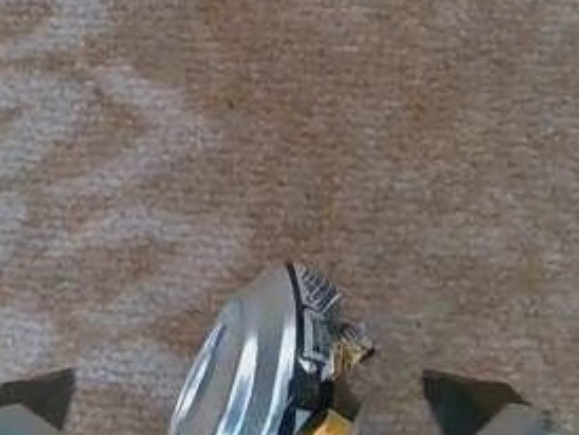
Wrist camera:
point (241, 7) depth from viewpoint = 0.23 m.
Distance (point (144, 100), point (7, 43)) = 0.05 m.
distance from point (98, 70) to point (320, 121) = 0.06 m.
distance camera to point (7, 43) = 0.23 m.
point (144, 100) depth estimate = 0.23 m.
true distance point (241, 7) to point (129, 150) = 0.05 m.
